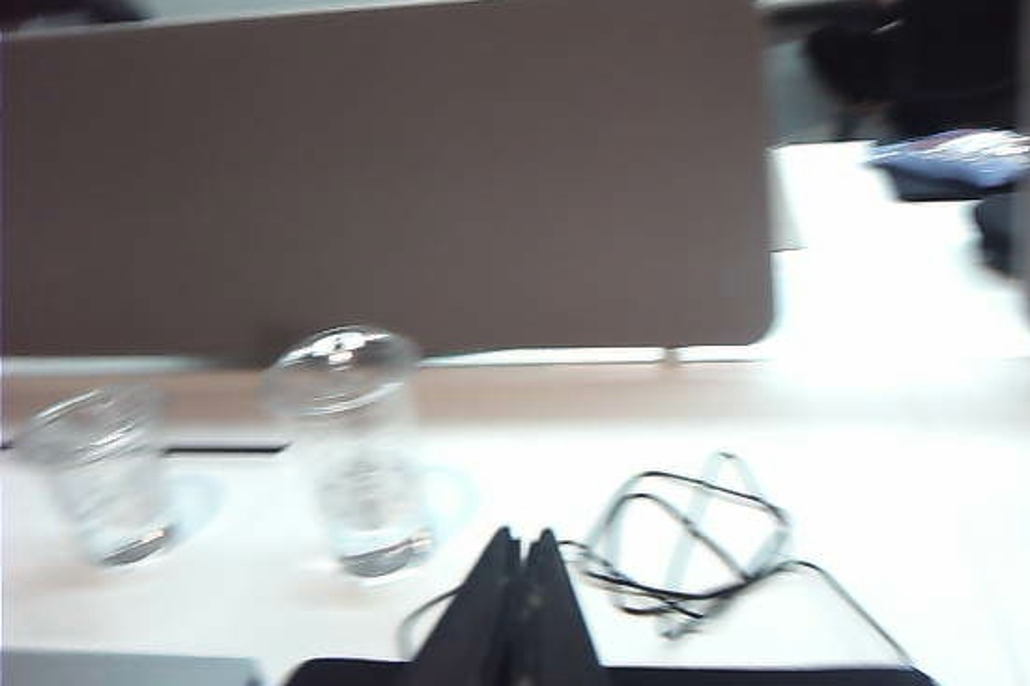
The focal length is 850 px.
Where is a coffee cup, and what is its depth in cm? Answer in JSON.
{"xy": [103, 471], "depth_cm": 56.1}
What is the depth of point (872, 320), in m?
0.835
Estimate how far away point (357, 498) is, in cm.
52.8
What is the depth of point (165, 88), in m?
0.723
